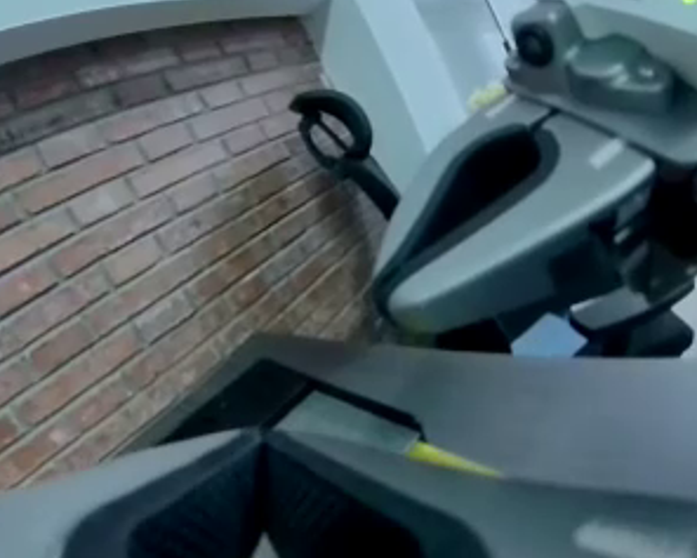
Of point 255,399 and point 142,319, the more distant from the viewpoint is point 142,319.
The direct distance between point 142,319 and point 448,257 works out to 577 mm.
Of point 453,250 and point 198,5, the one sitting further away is point 198,5.
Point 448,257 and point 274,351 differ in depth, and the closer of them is point 448,257.
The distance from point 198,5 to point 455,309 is 750 mm.
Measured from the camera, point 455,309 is 130 mm away.
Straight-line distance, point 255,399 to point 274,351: 232 mm.
